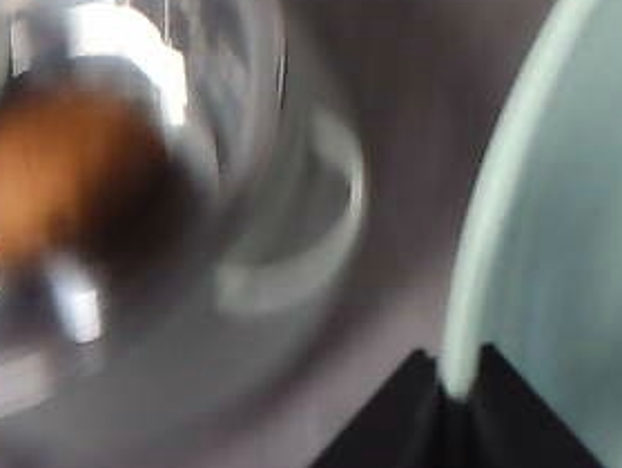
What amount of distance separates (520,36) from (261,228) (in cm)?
20.9

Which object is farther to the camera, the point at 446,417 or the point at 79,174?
the point at 79,174

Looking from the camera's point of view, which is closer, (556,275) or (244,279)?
(556,275)

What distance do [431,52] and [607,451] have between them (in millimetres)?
379

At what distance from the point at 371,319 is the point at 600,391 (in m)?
0.316

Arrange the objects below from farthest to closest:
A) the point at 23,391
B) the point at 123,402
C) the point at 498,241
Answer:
the point at 123,402, the point at 23,391, the point at 498,241

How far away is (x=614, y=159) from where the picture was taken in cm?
14.0

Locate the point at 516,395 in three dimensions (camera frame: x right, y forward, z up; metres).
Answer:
(0.023, 0.111, -0.018)

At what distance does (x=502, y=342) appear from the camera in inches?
5.22

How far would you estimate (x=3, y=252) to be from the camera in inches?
16.82

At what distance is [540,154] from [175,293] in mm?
227

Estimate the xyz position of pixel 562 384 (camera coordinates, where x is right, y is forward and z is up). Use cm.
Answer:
(3.6, 14.2, -2.2)

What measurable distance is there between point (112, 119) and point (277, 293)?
0.413 ft

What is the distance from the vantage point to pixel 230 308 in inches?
14.15

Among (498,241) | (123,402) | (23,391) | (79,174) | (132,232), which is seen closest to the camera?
(498,241)

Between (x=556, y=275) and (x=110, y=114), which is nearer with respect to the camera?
(x=556, y=275)

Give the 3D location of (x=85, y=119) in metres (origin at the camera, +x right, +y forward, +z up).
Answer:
(-0.090, 0.424, 0.047)

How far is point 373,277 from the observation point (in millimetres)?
470

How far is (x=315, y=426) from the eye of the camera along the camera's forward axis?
0.451m

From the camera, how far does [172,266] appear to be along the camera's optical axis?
34.8 cm

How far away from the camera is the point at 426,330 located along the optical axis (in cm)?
45.3

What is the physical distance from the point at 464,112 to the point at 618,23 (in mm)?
361

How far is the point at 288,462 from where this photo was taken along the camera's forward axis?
44.9 centimetres
